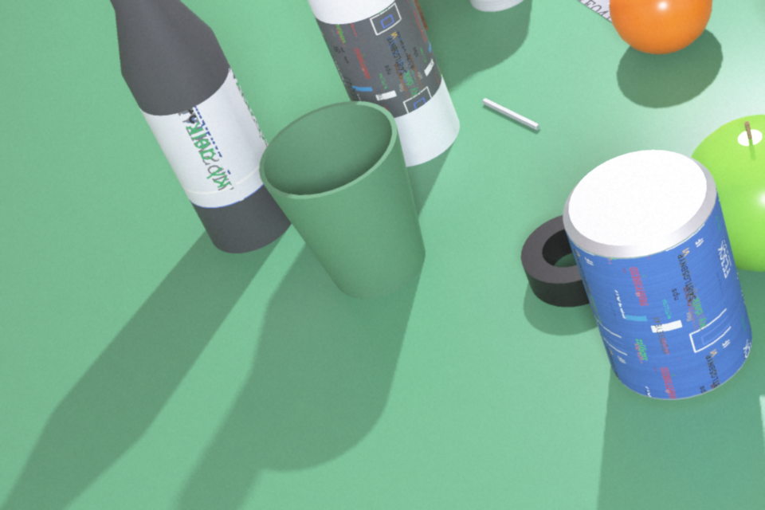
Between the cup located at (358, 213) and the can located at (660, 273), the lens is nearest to the can.
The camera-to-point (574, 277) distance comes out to 853 millimetres.
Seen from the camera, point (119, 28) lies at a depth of 904 millimetres.
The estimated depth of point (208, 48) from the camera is 914 millimetres.
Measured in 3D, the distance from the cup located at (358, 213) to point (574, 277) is 124 millimetres.
